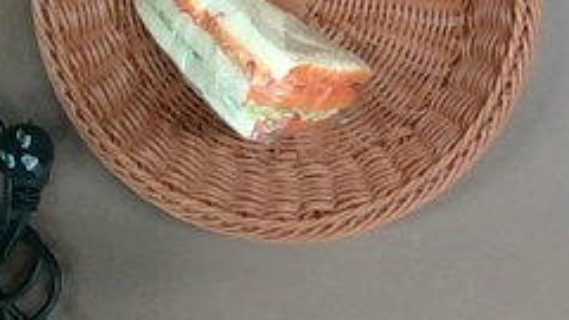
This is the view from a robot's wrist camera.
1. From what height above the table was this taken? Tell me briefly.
The camera is 0.585 m above the table.
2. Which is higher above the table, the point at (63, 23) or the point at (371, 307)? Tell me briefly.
The one that's higher is the point at (63, 23).
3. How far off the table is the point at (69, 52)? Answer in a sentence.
Relative to the table, the height of the point at (69, 52) is 0.050 m.
